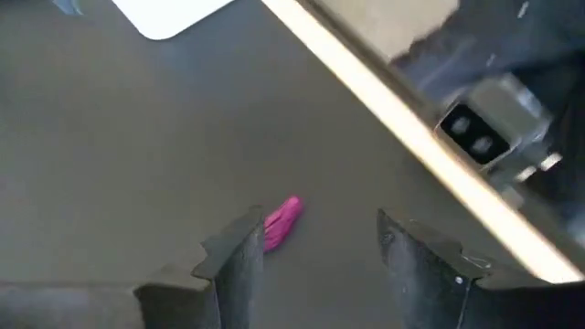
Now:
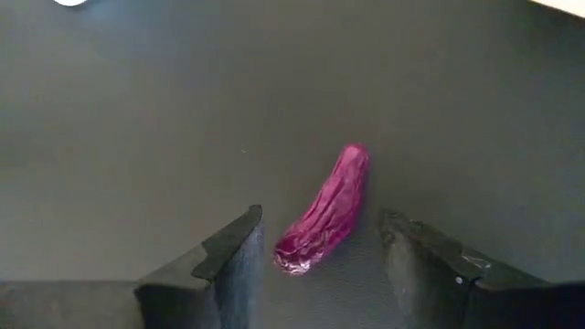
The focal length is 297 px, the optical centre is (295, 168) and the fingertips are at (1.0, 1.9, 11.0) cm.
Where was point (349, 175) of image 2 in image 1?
[283, 217]
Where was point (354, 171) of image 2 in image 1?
[289, 213]
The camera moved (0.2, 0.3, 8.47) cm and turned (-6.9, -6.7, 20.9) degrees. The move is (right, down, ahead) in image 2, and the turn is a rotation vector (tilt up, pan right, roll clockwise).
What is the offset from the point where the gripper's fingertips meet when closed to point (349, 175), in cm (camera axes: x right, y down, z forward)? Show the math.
In image 1: (283, 217)
Lens distortion: small
With the camera's turn undone = (283, 217) rotated by (6.9, 6.7, -20.9) degrees = (329, 176)
Disparity in x = 329 - 349 = -20 px
Pixels from centre = 329 - 295 = 34 px
Depth = (focal length * move right - pixels from centre * move ahead) / disparity = (297 * 0.2 - 34 * 8.47) / (-20) = (59.4 - 287.98) / (-20) = -228.58 / (-20) = 11.4 cm
Right of the camera = (x - centre x) * depth / focal length = (349 - 295) * 11.4 / 297 = 2.1 cm
Down from the camera = (y - centre y) * depth / focal length = (175 - 168) * 11.4 / 297 = 0.3 cm
From the fingertips = (right, down, depth) - fingertips = (2.1, 0.3, 11.4) - (1.0, 1.9, 11.0) = (1.1, -1.6, 0.4) cm
If I closed now, would that point be between the fingertips? maybe
